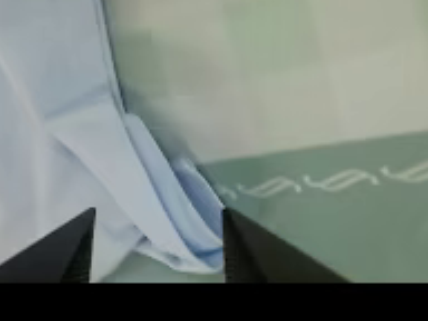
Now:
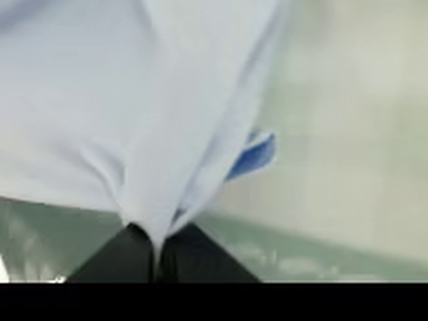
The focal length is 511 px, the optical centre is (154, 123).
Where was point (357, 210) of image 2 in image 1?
[255, 133]
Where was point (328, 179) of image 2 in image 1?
[217, 112]
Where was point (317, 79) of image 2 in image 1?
[163, 17]
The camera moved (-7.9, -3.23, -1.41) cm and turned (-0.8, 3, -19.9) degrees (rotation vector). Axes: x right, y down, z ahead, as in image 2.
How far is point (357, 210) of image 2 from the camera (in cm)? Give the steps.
Same point in image 1: (255, 133)
Lens distortion: small
With the camera's turn undone = (255, 133) rotated by (0.8, -3, 19.9) degrees = (220, 155)
Disparity in x = 220 - 357 = -137 px
Pixels from centre = 220 - 154 = 66 px
Depth = (focal length * move right - pixels from centre * move ahead) / disparity = (511 * (-7.9) - 66 * (-1.41)) / (-137) = (-4036.9 - (-93.06)) / (-137) = -3943.84 / (-137) = 28.8 cm
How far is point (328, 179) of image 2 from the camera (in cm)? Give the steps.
Same point in image 1: (217, 112)
Lens distortion: small
With the camera's turn undone = (217, 112) rotated by (0.8, -3, 19.9) degrees = (192, 122)
Disparity in x = 192 - 328 = -136 px
Pixels from centre = 192 - 154 = 38 px
Depth = (focal length * move right - pixels from centre * move ahead) / disparity = (511 * (-7.9) - 38 * (-1.41)) / (-136) = (-4036.9 - (-53.58)) / (-136) = -3983.32 / (-136) = 29.3 cm
